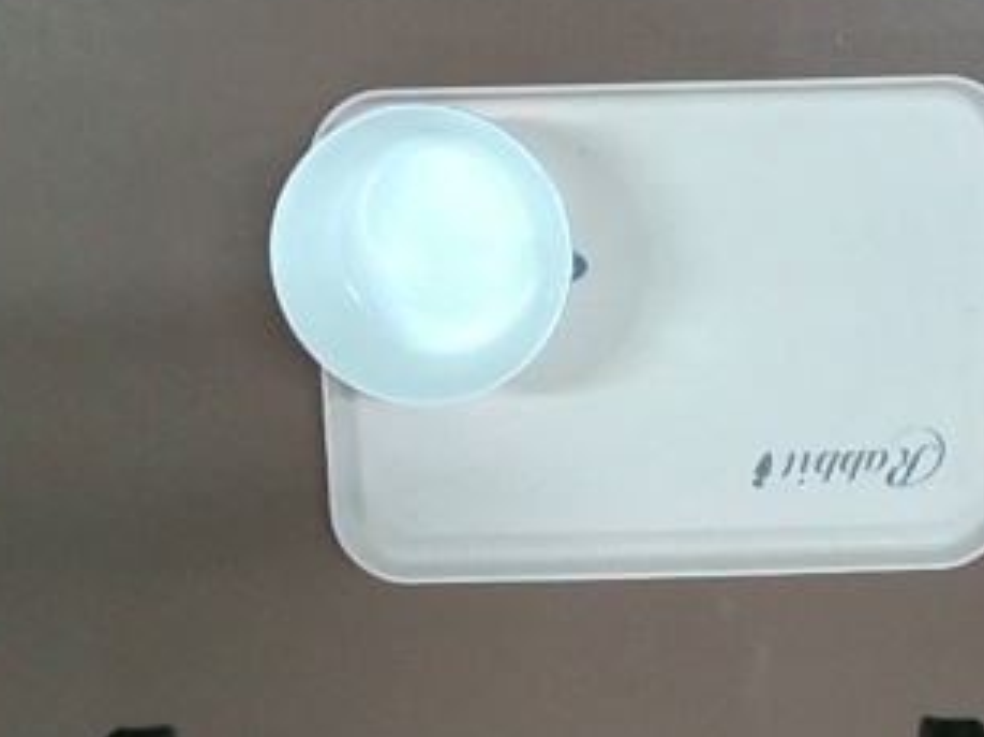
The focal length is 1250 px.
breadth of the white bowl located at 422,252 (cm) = 11.8
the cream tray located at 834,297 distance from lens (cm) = 55.1
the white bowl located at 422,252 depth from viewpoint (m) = 0.532
